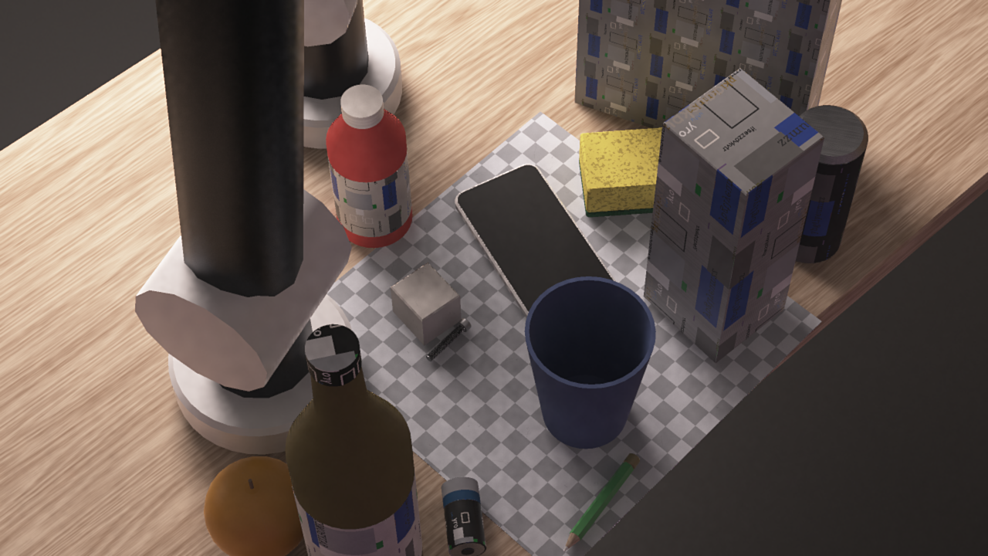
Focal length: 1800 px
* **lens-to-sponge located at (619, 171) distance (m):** 1.38
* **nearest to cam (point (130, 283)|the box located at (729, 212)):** box located at (729, 212)
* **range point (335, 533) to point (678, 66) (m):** 0.48
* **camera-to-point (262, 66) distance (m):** 0.95
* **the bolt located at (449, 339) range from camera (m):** 1.33
